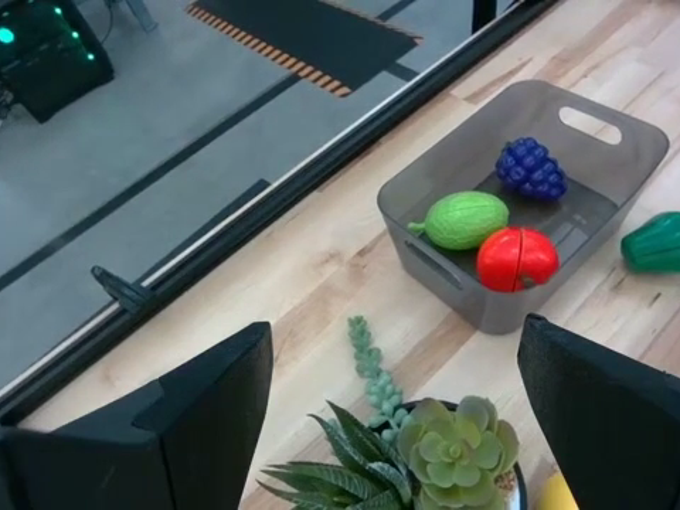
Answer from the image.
In the image, the light green round fruit @ <469, 213> is, relative to the dark green pepper @ <665, 247>, on the left.
If the dark green pepper @ <665, 247> were picked up and set down at the potted plant @ <425, 459>, it would have traveled across the image to the left.
toward the potted plant @ <425, 459>, the camera-relative depth direction for the light green round fruit @ <469, 213>: closer
